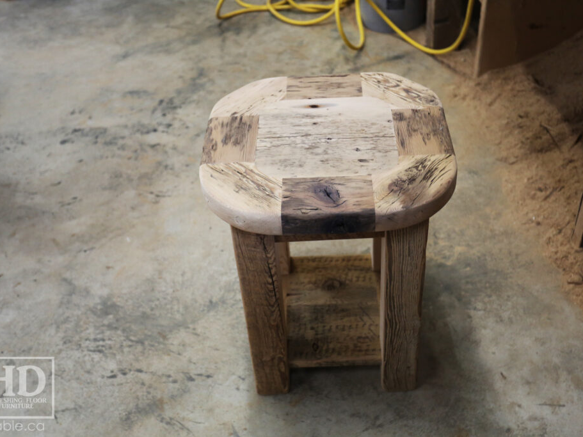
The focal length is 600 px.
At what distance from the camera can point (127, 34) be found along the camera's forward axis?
329cm

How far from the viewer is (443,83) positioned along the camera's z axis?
2.64 metres

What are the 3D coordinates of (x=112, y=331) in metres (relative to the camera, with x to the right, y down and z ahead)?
(-0.51, 0.32, 1.73)

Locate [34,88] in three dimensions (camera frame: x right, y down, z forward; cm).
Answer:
(-122, -62, 288)

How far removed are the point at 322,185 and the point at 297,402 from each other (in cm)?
62

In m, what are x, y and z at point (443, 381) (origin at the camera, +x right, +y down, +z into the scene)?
(0.39, 0.42, 1.54)

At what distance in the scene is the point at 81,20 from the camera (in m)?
3.48

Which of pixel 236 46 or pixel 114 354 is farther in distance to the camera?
pixel 236 46

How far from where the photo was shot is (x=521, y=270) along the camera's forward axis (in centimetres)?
180

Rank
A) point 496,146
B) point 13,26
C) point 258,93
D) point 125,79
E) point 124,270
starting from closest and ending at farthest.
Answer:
1. point 258,93
2. point 124,270
3. point 496,146
4. point 125,79
5. point 13,26

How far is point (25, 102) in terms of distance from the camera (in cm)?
278

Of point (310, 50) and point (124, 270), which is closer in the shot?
point (124, 270)

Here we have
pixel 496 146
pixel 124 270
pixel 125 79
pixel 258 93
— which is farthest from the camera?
pixel 125 79

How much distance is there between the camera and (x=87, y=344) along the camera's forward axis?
170 centimetres

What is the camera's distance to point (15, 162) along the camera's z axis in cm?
240

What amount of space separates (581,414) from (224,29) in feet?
8.42

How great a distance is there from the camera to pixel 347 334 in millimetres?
1586

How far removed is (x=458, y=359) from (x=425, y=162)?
2.04ft

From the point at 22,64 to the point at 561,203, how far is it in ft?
8.58

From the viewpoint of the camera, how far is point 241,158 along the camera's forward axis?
129cm

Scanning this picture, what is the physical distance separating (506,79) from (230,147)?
1.63 m

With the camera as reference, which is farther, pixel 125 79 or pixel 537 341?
pixel 125 79

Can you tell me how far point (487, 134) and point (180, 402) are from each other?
5.04 feet
